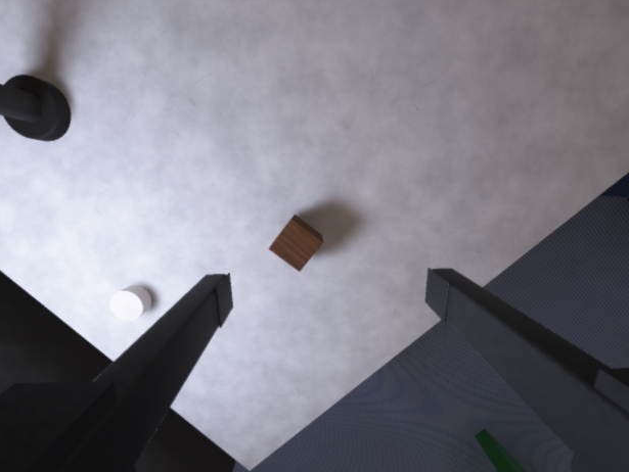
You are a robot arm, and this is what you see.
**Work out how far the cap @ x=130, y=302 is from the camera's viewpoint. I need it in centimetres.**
It's roughly 41.4 centimeters from the lens.

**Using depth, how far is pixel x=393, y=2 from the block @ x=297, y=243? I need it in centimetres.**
Best guess: 37.3 centimeters.

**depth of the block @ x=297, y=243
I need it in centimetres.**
About 36.0 centimeters from the camera.

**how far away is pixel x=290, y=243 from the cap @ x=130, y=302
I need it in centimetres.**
About 30.3 centimeters apart.

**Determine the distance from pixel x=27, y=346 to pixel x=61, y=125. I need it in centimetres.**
I'd say 41.3 centimeters.

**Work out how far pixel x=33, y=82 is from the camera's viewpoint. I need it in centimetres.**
About 34.9 centimeters from the camera.

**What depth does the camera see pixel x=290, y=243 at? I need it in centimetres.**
36.0 centimeters from the camera.

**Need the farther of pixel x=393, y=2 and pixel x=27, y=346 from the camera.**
Pixel x=27, y=346, I'd say.

